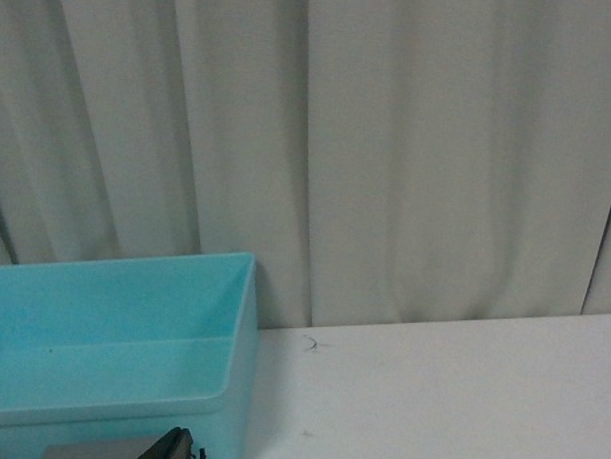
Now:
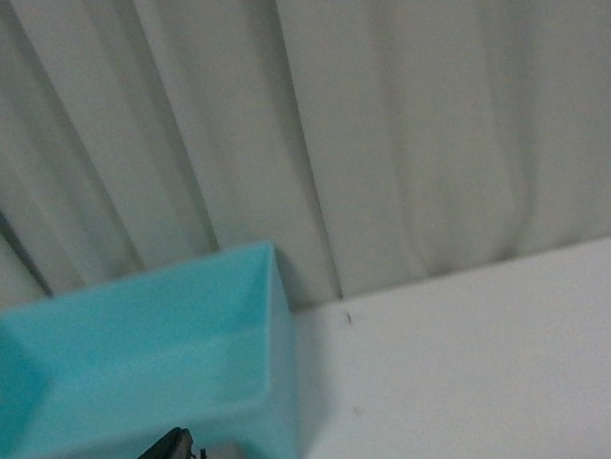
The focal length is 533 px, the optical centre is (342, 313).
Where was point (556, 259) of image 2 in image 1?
[524, 327]
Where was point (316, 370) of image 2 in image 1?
[273, 388]
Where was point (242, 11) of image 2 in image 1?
[274, 27]
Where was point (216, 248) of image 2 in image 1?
[198, 251]
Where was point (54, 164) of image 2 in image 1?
[54, 131]
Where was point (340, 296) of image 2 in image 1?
[310, 322]
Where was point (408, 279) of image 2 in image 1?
[380, 319]
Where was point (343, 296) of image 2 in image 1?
[313, 323]
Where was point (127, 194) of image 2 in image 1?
[121, 176]
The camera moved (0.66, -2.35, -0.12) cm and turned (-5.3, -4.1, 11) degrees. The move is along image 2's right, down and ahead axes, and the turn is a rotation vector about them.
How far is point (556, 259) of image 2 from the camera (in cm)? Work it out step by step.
In image 1: (524, 327)
Lens distortion: small
Corrected for the turn = (524, 327) rotated by (5.3, 4.1, -11) degrees = (563, 238)
Parallax in y = 238 - 259 = -21 px
Pixels from centre = 238 - 313 = -75 px
Depth = (focal length × move down - pixels from centre × move ahead) / parallax = (533 × (-2.35) - (-75) × (-0.12)) / (-21) = (-1252.55 - 9) / (-21) = -1261.55 / (-21) = 60.1 cm
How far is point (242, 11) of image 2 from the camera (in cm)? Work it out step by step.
In image 1: (274, 27)
Lens distortion: small
Corrected for the turn = (274, 27) rotated by (5.3, 4.1, -11) degrees = (249, -20)
Parallax in y = -20 - 11 = -31 px
Pixels from centre = -20 - 313 = -333 px
Depth = (focal length × move down - pixels from centre × move ahead) / parallax = (533 × (-2.35) - (-333) × (-0.12)) / (-31) = (-1252.55 - 39.96) / (-31) = -1292.51 / (-31) = 41.7 cm
